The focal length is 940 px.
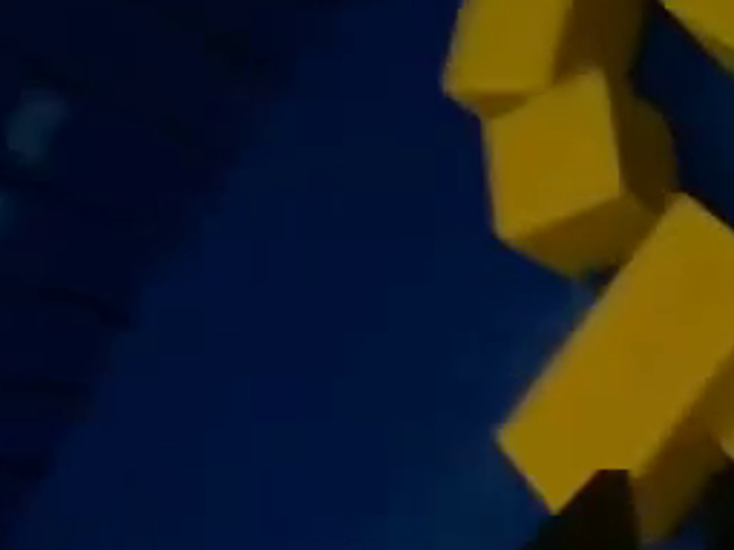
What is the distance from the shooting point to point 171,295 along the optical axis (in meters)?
0.306

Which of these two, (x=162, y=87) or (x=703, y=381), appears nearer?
(x=703, y=381)

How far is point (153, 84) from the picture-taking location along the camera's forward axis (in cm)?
29.4

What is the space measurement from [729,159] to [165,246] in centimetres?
18.8

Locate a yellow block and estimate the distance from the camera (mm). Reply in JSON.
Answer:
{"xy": [654, 358], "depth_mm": 154}

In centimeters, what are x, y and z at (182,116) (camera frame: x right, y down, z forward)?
(-5.3, -4.7, 30.3)

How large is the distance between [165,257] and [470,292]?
12.3 centimetres

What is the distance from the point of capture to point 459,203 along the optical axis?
0.773 feet

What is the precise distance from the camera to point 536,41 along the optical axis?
19.0 centimetres

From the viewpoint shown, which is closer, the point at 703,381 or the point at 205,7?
the point at 703,381

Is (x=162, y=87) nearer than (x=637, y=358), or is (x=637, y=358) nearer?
(x=637, y=358)

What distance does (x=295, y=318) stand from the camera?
0.266 meters

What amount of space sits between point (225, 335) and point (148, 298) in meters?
0.041

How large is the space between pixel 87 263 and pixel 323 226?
0.277 ft

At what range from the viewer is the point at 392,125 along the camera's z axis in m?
0.260

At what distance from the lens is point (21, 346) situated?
316 millimetres

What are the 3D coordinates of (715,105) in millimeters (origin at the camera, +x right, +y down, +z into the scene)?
(73, -36, 190)

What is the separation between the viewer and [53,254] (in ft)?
1.005
